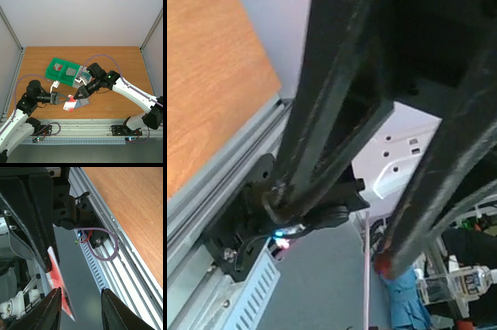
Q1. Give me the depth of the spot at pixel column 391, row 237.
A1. 11 centimetres

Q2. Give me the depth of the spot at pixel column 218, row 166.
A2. 52 centimetres

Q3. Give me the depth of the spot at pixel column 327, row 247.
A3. 71 centimetres

